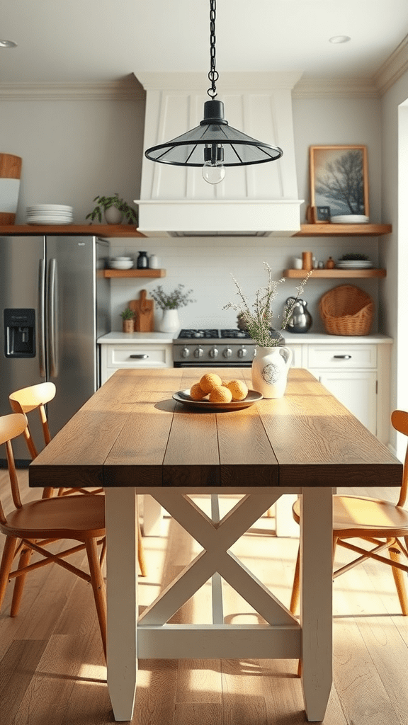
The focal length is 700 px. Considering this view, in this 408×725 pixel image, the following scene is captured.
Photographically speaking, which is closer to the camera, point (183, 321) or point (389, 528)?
point (389, 528)

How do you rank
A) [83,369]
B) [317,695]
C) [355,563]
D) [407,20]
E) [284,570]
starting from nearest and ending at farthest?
1. [317,695]
2. [355,563]
3. [284,570]
4. [407,20]
5. [83,369]

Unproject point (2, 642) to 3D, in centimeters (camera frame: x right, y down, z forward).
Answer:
(-75, 104, 260)

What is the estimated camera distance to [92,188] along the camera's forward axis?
577cm

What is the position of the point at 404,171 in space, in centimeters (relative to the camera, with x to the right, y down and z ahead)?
(146, -139, 512)

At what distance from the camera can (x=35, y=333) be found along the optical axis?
16.8ft

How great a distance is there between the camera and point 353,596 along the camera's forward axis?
3008 mm

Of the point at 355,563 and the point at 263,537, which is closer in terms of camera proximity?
the point at 355,563

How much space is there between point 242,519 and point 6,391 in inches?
134

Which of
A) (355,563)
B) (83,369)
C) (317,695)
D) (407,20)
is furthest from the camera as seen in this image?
(83,369)

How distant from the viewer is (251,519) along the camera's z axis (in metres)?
2.18

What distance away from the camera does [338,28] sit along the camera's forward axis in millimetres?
4391

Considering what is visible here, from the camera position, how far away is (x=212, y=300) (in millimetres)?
5801

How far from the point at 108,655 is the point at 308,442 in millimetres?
881

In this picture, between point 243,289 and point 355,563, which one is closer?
point 355,563

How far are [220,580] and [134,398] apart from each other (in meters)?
0.82

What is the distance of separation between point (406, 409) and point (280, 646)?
3220mm

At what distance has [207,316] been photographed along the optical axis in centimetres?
581

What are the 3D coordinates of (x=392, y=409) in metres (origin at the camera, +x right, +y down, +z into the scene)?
(1.39, 0.35, 5.19)

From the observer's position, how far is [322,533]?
6.84 ft

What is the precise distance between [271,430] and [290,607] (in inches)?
33.4

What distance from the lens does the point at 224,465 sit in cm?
189

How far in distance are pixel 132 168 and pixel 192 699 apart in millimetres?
4435
